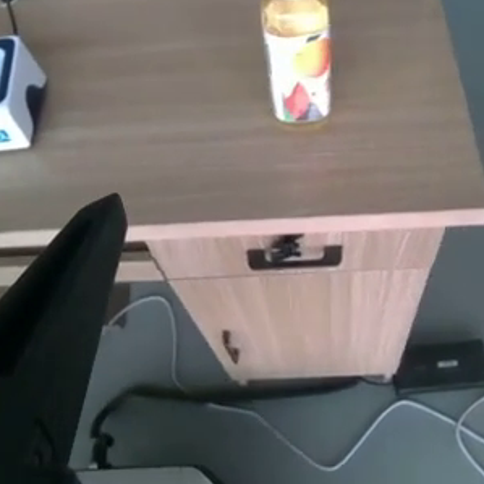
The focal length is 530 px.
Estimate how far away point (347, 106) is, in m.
0.590
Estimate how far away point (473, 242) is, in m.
1.347
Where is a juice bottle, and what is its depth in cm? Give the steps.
Pixel: (295, 41)
Edges: (265, 36), (330, 32)
Span in the image = √((330 − 265)² + (36 − 32)²) = 65 px
True span ≈ 5.9 cm
Distance = focal length × true span ÷ span in the image = 530 × 5.9 ÷ 65 = 48.1 cm
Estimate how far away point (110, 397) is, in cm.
114.3
